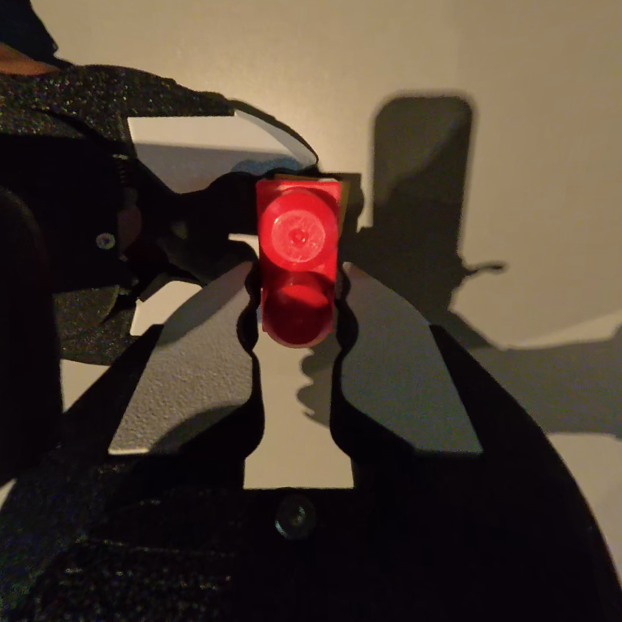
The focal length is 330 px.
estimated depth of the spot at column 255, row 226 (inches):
7.5
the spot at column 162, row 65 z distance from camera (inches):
6.2
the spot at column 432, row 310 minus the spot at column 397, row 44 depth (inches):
2.1
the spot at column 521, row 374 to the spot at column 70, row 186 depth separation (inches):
4.9
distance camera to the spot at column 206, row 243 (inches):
7.7
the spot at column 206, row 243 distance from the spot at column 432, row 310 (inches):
5.7
